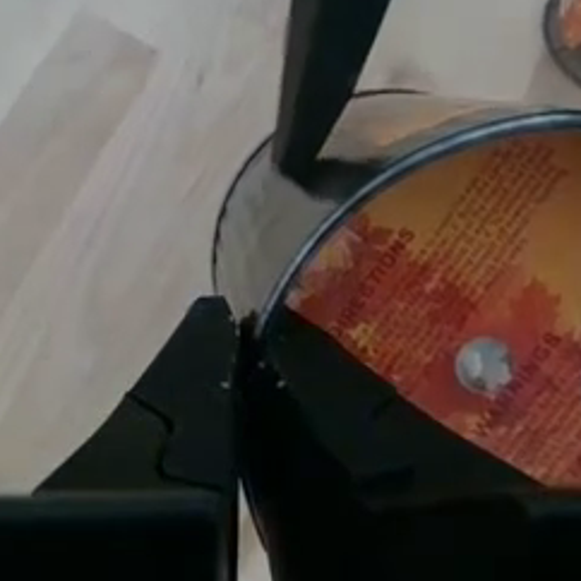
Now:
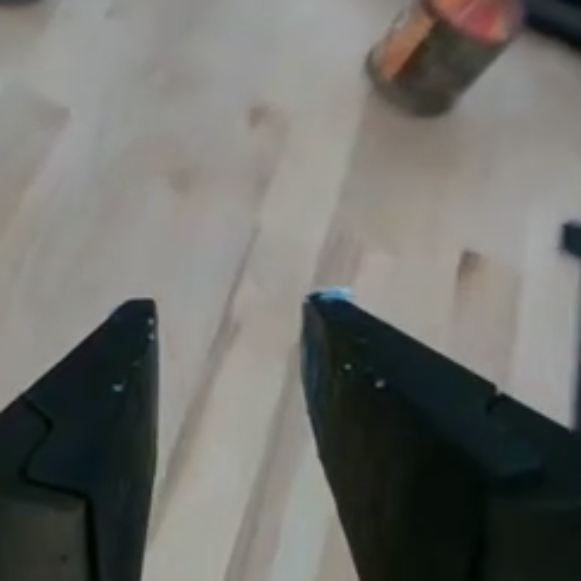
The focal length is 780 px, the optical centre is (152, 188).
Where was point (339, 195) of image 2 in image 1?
hidden
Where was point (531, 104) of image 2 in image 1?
out of view
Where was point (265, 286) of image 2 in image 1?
hidden
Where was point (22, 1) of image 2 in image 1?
out of view
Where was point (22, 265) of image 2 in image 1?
[82, 264]
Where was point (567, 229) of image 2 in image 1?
out of view
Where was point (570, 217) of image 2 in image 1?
out of view
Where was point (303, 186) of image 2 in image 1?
hidden
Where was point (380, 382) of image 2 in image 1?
on the gripper
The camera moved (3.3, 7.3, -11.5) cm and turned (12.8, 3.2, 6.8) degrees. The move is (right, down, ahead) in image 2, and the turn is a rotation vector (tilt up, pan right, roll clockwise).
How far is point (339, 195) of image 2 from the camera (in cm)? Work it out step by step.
In image 1: hidden, so can't triangulate
Depth by eye ~ 53.5 cm
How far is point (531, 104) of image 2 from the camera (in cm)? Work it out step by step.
In image 1: out of view, so can't triangulate
Depth by eye ~ 62.6 cm
